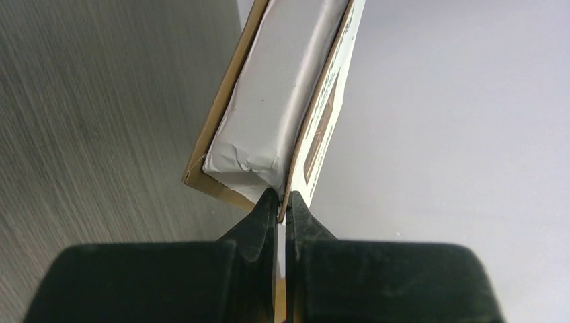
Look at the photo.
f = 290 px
From this vantage point, how far off is point x=484, y=138? I need it in m. approx. 0.405 m
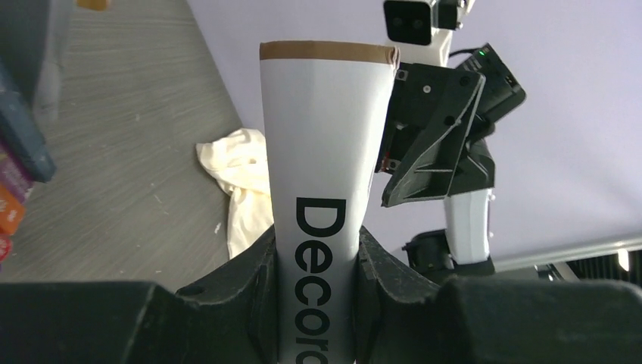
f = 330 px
From this vantage point, how far off is point x=123, y=345? I need it in m. approx. 0.030 m
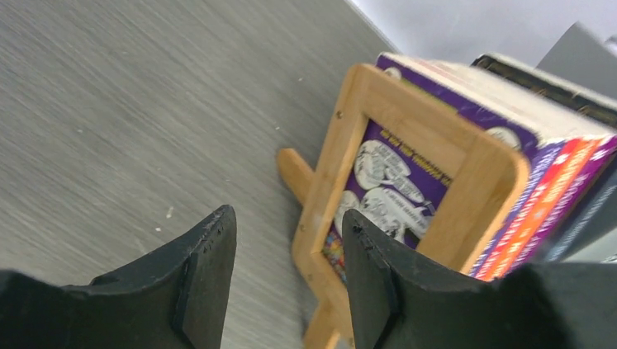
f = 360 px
From this vantage point, how far off is point x=224, y=264? I need it in m. approx. 0.121 m
